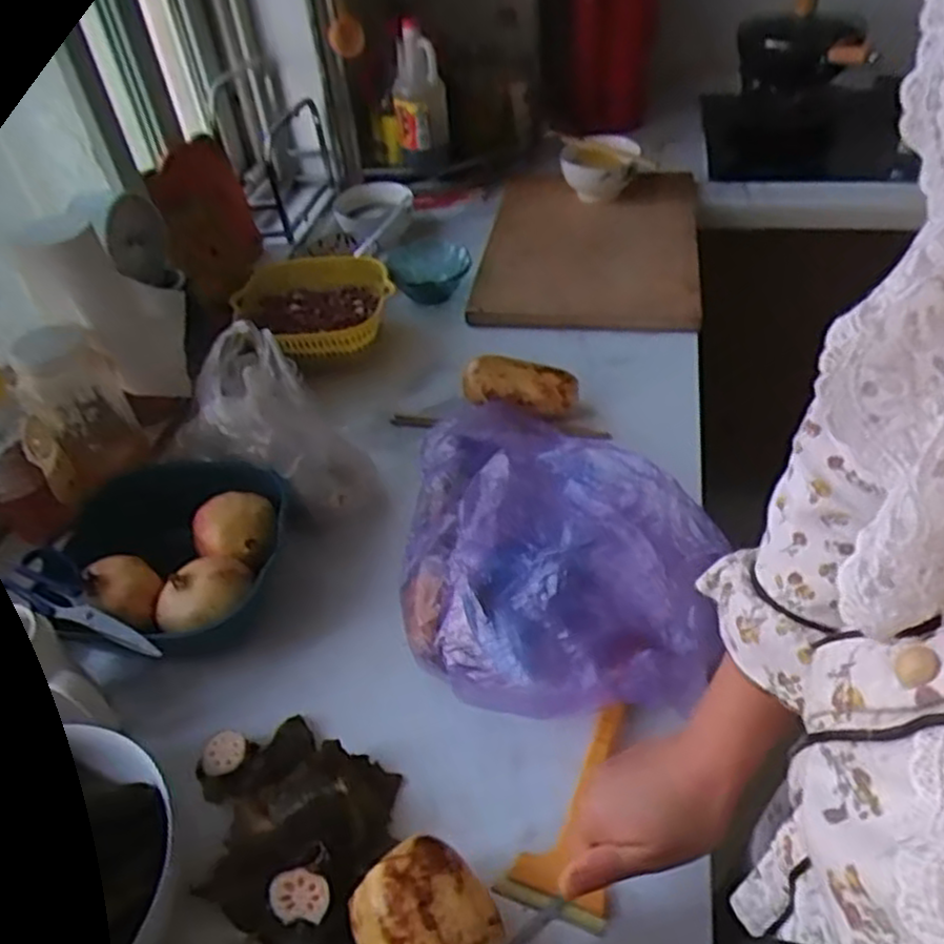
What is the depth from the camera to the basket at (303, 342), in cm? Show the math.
Edge pixels: (230, 302), (395, 292)
Real span parallel to the image plane: about 20.9 cm
Apparent span = sqrt((395 - 230)^2 + (302 - 292)^2) = 165 px
Focal length: about 760 px
Depth = focal length * real span / apparent span = 760 * 20.9 / 165 = 96.3 cm
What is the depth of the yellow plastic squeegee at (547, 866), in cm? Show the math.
Edge pixels: (628, 707), (511, 900)
Real span parallel to the image plane: about 16.6 cm
Apparent span = sqrt((628 - 511)^2 + (900 - 707)^2) = 226 px
Depth = focal length * real span / apparent span = 760 * 16.6 / 226 = 55.8 cm
